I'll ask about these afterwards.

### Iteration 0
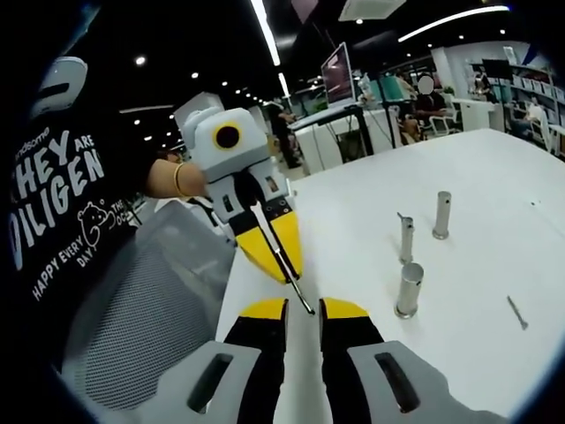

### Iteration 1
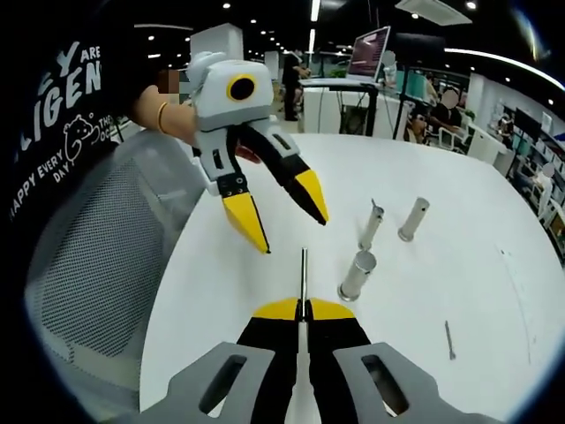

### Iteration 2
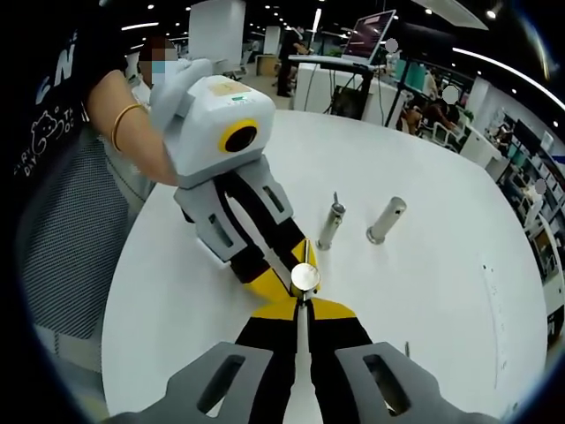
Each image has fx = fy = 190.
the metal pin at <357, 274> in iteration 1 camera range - 14.5cm
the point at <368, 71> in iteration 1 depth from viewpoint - 47.3cm
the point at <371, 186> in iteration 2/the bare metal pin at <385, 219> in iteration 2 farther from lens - the point at <371, 186> in iteration 2
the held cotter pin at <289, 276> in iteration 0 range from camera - 11.8cm
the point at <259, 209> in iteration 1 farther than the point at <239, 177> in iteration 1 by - 14.3cm
